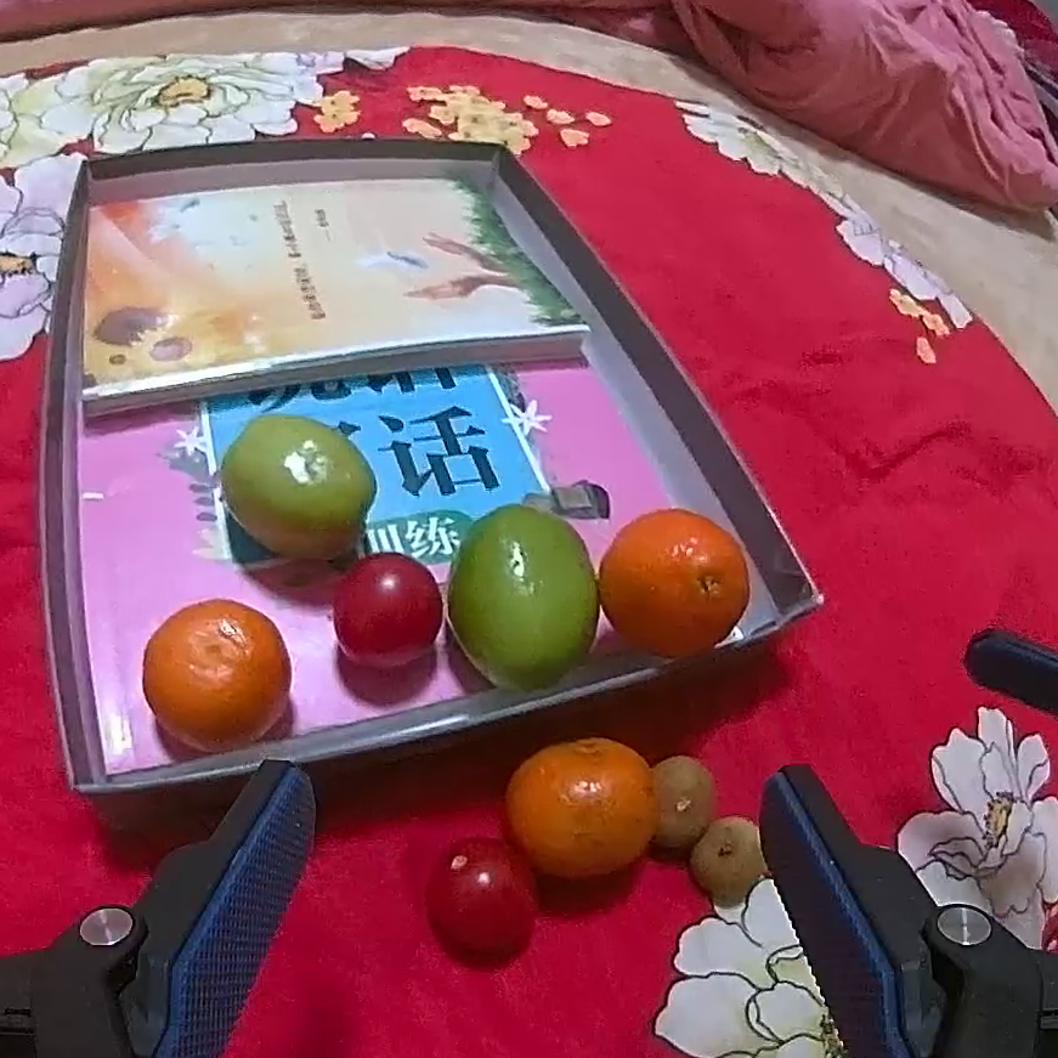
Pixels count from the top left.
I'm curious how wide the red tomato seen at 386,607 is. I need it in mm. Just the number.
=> 31
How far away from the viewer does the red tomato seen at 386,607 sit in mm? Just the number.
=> 195
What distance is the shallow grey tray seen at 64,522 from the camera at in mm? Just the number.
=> 190
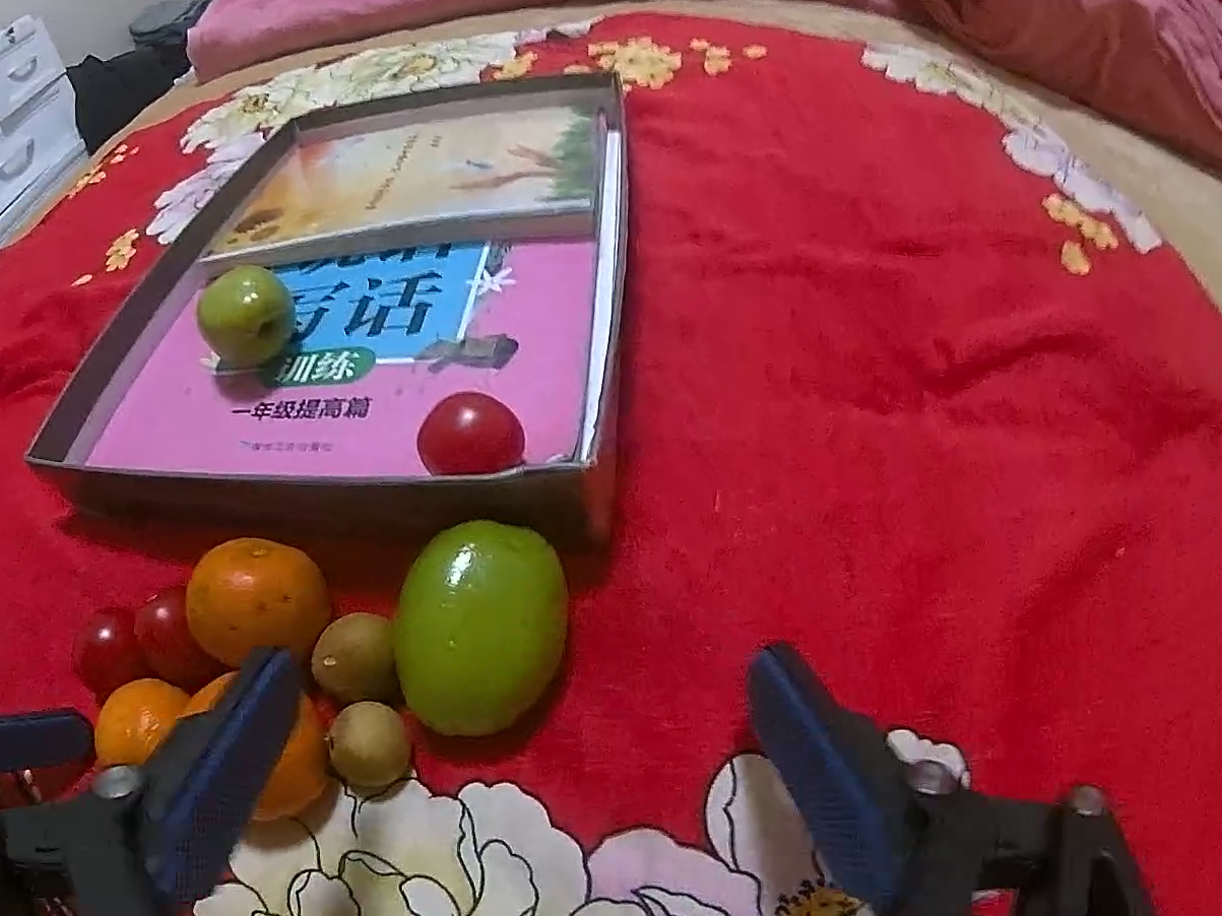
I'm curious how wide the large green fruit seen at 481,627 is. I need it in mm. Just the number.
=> 44
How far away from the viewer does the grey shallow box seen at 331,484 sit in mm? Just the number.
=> 158
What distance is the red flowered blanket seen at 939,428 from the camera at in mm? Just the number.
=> 173
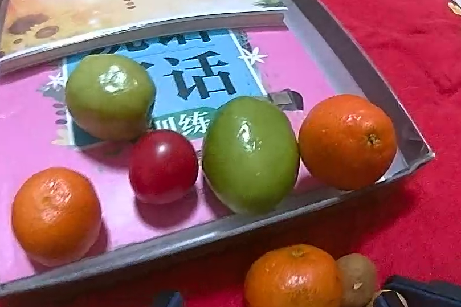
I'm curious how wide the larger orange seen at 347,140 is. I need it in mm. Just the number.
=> 40
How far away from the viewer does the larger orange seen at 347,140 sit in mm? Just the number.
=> 130
